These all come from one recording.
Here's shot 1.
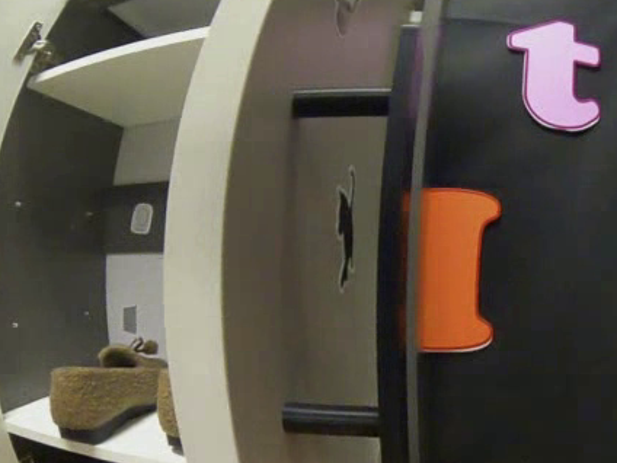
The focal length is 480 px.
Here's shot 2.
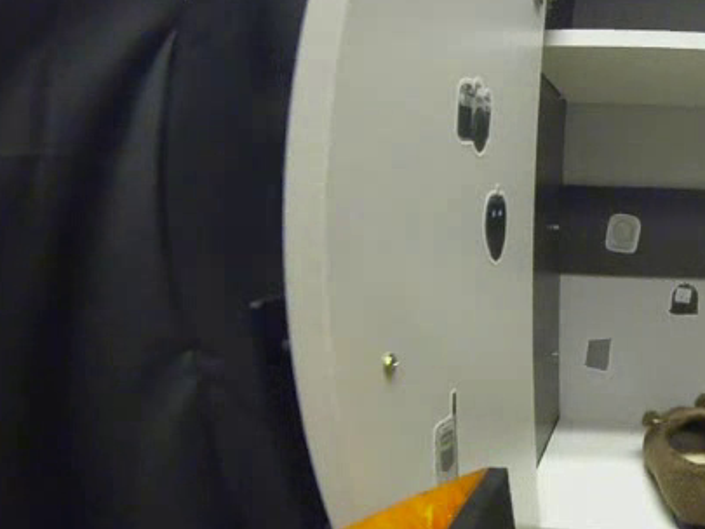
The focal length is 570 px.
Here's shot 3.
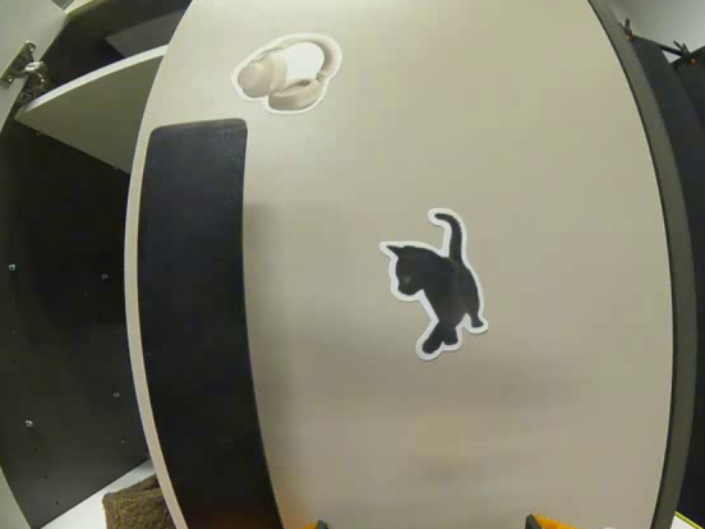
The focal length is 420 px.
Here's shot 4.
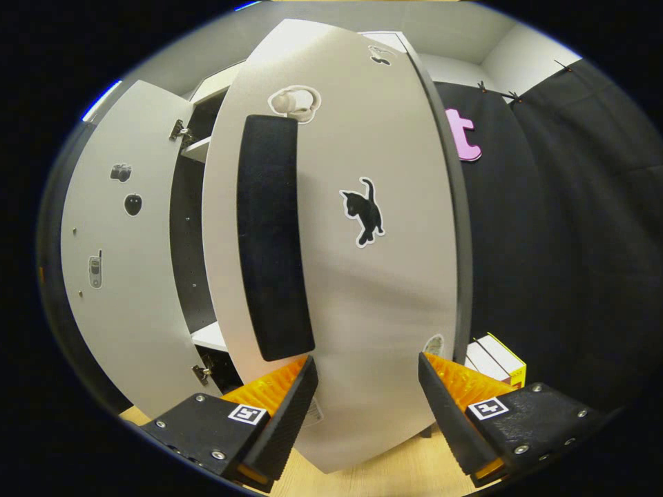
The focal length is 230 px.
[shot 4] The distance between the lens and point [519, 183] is 23.5 inches.
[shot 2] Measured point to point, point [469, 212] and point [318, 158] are 5.6 inches apart.
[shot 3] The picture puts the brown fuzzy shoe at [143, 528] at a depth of 7.1 inches.
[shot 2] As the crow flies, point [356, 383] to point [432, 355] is 2.8 inches.
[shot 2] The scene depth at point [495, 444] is 13.4 inches.
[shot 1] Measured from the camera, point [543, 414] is 28.5 inches away.
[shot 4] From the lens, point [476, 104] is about 24.7 inches away.
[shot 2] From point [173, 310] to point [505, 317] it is 35.3 inches.
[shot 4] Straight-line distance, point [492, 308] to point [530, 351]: 15.3 inches.
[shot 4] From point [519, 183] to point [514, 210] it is 5.5 inches.
